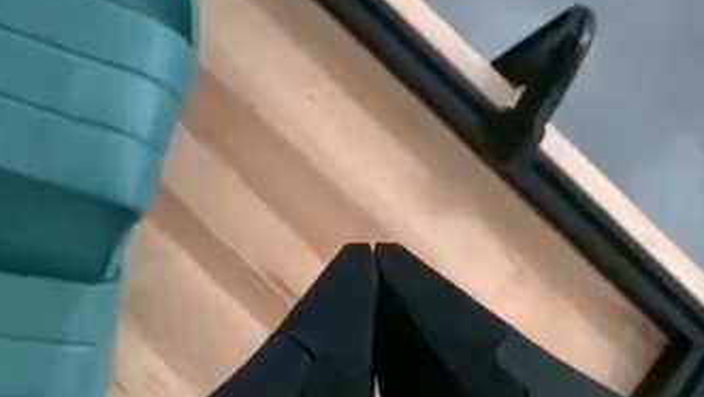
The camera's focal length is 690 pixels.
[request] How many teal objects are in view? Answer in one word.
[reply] One
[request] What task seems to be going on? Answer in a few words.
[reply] Unclear; gripper is over a wooden surface
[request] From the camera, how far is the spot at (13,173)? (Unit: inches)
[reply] 10.1 inches
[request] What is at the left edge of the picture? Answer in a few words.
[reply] A teal ridged object, possibly a container
